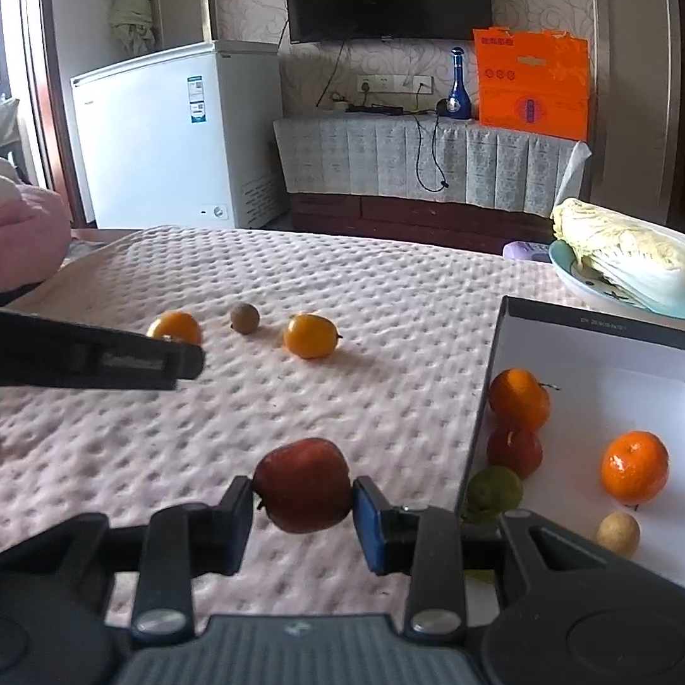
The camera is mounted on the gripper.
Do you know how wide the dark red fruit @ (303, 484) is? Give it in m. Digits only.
0.028
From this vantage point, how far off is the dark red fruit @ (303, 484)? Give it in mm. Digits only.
131
